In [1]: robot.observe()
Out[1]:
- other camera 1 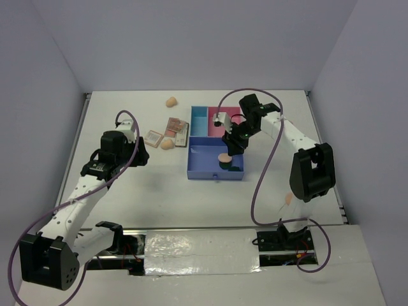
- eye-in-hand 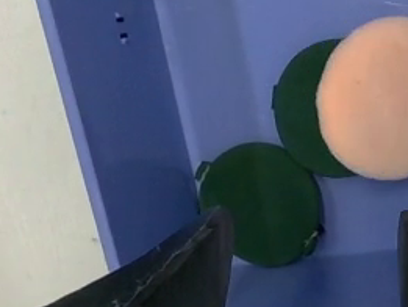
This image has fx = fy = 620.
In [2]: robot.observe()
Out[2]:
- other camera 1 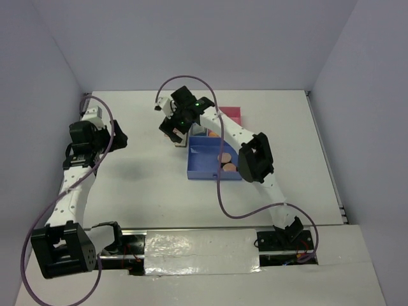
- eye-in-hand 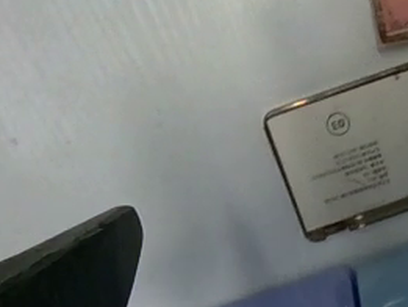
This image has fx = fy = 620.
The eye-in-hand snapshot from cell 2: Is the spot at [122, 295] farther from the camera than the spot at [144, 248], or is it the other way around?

spot at [144, 248]

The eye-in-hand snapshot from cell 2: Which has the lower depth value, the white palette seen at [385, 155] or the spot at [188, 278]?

white palette seen at [385, 155]

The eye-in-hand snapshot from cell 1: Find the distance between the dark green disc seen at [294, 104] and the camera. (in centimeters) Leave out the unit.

23.8

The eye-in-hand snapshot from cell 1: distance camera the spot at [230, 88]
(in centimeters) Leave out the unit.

25.3

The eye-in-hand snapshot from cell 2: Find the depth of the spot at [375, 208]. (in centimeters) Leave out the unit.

22.2

